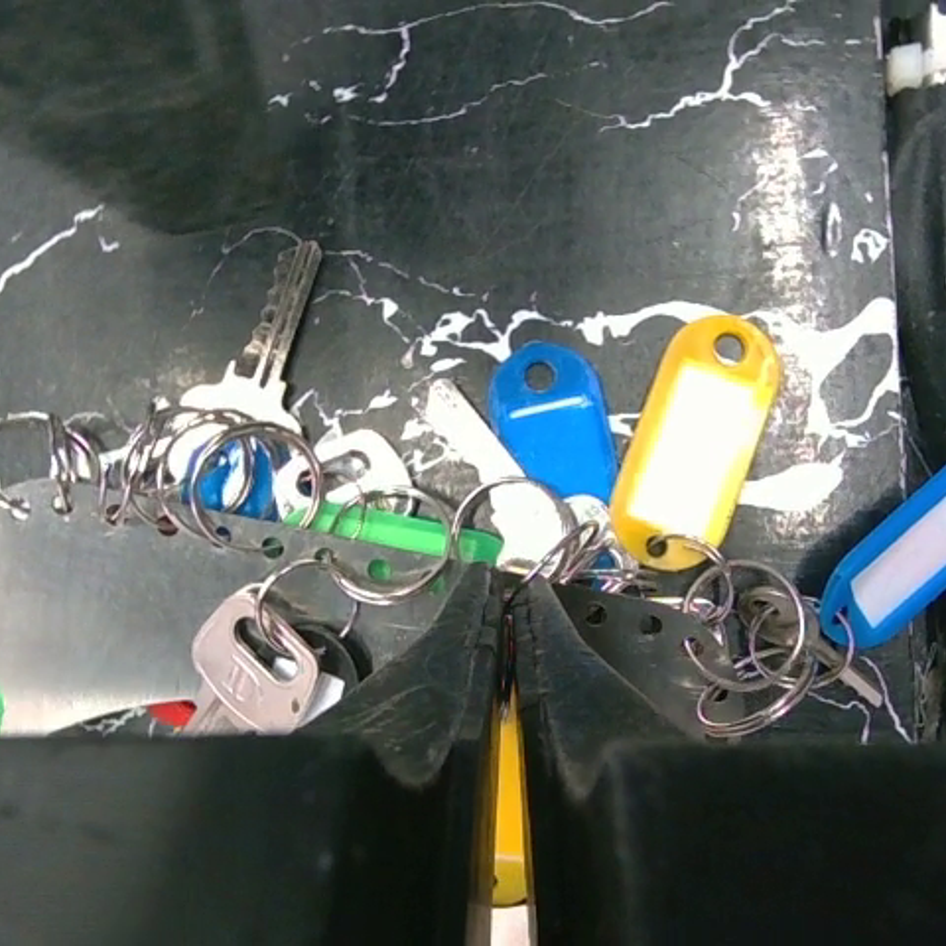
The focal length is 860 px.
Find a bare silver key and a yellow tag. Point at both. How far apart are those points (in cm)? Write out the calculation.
Bare silver key: pixel (255, 700), depth ≈ 15.6 cm
Yellow tag: pixel (706, 408), depth ≈ 15.7 cm
Difference in the image plane ≈ 9.9 cm
Depth difference = 15.7 - 15.6 = 0.1 cm
Total distance = √(difference in the image plane² + depth difference²) = √(9.9² + 0.1²) = 9.9 cm
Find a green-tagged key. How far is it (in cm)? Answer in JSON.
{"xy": [405, 533], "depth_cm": 16.1}
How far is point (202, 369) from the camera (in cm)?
17.2
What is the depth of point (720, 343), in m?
0.160
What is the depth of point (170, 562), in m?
0.159
